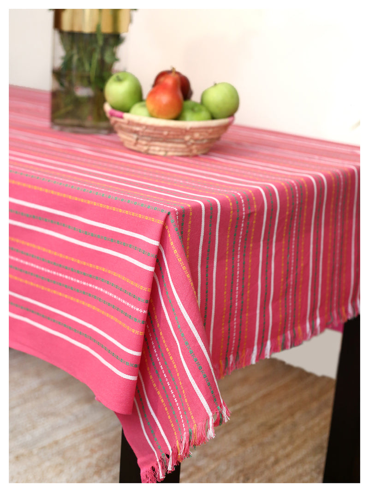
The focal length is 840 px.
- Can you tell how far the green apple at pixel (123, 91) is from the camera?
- 1.66 m
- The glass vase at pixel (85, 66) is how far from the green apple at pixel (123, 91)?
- 0.15 m
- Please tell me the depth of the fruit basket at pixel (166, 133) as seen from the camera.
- 1.60 m
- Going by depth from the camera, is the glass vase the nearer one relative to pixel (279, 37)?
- yes
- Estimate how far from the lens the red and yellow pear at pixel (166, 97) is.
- 1.58 m
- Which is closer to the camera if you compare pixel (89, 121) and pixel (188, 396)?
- pixel (188, 396)
